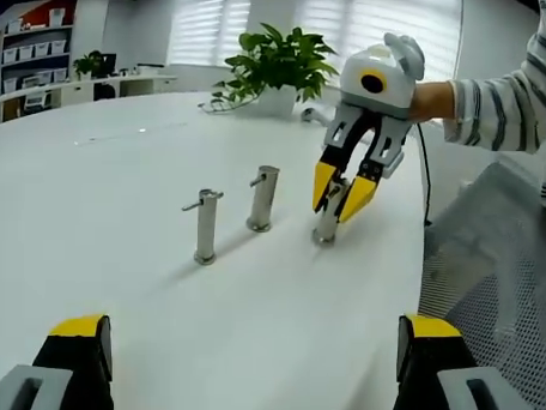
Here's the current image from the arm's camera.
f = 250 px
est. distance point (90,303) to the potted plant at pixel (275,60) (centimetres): 86.2
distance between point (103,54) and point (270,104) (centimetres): 330.2
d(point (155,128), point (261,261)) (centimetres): 46.1
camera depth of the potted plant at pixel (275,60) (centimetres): 77.0
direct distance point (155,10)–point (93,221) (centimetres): 520.1
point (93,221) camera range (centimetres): 21.3
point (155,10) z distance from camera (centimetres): 332.2
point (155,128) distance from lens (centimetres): 52.5
